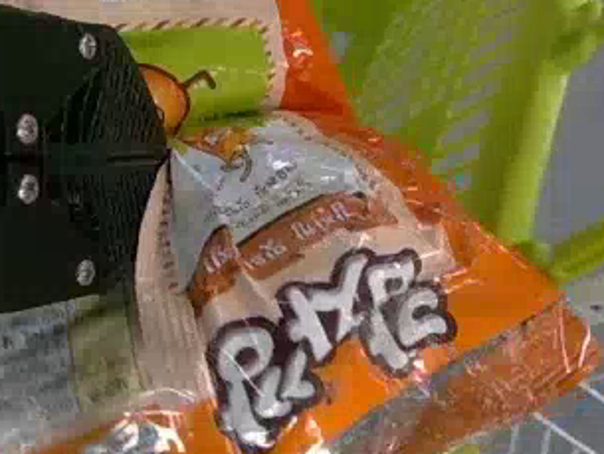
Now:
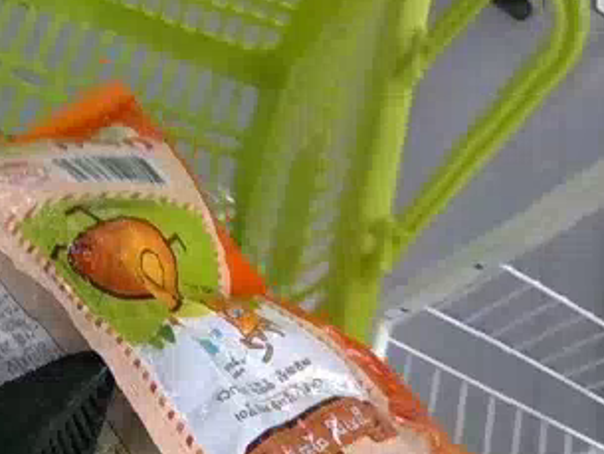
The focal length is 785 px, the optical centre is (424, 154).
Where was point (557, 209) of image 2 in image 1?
out of view
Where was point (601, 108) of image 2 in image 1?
out of view
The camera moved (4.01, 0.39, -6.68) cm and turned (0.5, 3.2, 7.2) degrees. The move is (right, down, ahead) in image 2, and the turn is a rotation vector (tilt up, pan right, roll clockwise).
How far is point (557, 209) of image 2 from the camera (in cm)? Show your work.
Match in image 1: out of view, so can't triangulate
Depth ≈ 40.7 cm
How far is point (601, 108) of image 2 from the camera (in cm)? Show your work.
Match in image 1: out of view, so can't triangulate
Depth ≈ 208.7 cm
